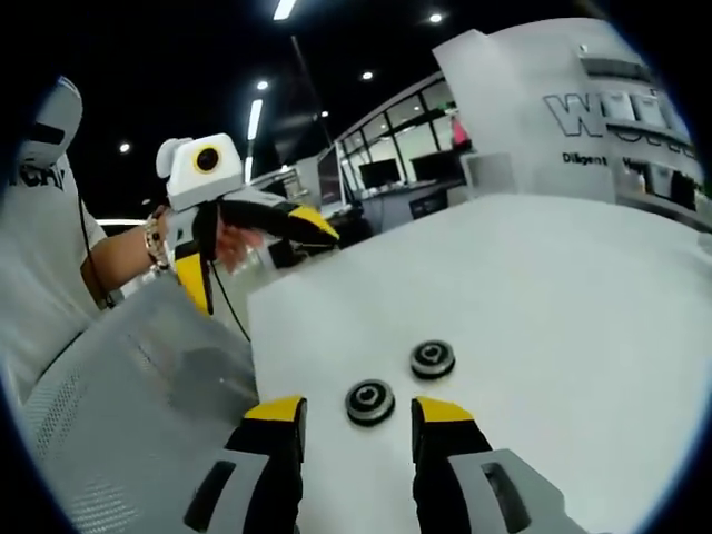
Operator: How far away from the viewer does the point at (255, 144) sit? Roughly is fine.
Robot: 351 centimeters
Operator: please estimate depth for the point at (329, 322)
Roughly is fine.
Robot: 35 centimeters
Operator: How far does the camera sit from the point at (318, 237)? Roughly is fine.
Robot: 20 centimeters
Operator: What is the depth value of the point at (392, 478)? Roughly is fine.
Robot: 12 centimeters
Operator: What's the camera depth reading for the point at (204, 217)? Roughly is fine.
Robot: 19 centimeters
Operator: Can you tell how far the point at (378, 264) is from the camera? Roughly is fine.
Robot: 52 centimeters
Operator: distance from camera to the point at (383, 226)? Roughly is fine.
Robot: 251 centimeters
